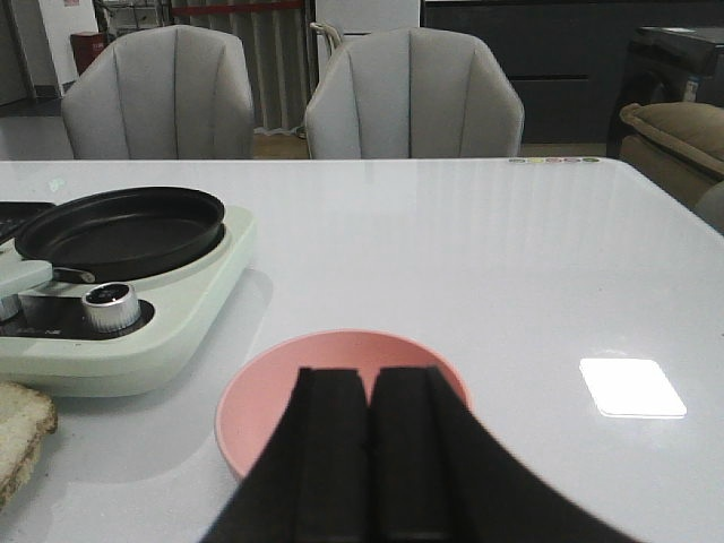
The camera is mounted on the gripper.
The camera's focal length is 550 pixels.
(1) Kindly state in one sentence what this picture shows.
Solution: The picture shows a dark gripper reaching over a white tabletop toward a pink dish, with a pale cooking appliance to the left and grey seats in the background.
(2) Which is closer to the camera if you compare the point at [531, 170] and the pink bowl at [273, 395]?
Solution: The pink bowl at [273, 395]
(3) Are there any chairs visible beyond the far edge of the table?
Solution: Yes, there are.
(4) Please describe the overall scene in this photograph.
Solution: A white table holds a pale green cooking appliance with a black pan on top, a pink round dish, and what appears to be a piece of bread at the left edge. Two grey upholstered chairs stand on the far side of the table, with dark furnishings behind them. The dark jaws of a gripper extend into view from the bottom of the image.
